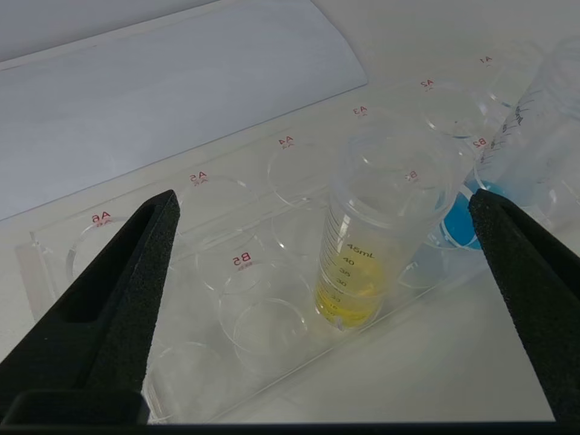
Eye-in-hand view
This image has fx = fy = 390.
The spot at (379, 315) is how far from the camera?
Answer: 200 millimetres
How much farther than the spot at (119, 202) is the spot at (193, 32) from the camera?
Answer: 56 millimetres
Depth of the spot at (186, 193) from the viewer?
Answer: 220 millimetres
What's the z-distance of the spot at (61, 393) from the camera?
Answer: 60 millimetres
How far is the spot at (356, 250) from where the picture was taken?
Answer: 102 millimetres
